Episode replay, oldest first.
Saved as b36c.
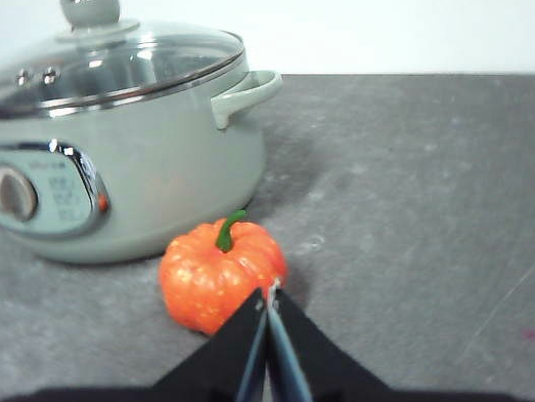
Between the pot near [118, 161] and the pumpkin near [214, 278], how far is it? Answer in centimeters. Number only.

11.1

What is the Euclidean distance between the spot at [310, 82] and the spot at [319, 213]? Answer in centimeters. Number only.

41.0

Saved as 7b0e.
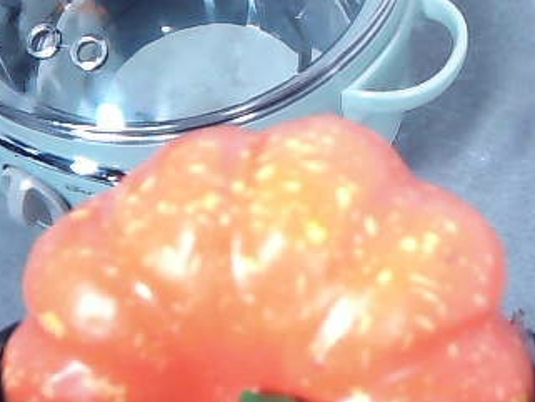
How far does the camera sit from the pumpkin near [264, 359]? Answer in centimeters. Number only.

8.8

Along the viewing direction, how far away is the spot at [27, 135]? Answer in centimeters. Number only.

32.7

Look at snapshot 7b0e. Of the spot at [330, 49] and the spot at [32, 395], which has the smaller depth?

spot at [32, 395]

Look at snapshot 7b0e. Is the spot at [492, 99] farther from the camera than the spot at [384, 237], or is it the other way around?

spot at [492, 99]

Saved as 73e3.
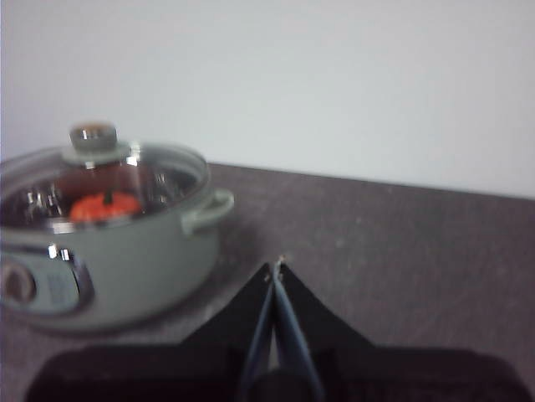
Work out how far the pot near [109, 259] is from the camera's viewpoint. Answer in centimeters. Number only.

34.1

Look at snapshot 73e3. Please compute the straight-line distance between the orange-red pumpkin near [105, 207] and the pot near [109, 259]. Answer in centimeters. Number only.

11.1

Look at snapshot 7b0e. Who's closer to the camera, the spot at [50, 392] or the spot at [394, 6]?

spot at [50, 392]

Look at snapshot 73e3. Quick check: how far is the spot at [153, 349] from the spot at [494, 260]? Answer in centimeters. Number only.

56.4

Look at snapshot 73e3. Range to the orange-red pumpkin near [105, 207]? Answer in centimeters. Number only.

43.3

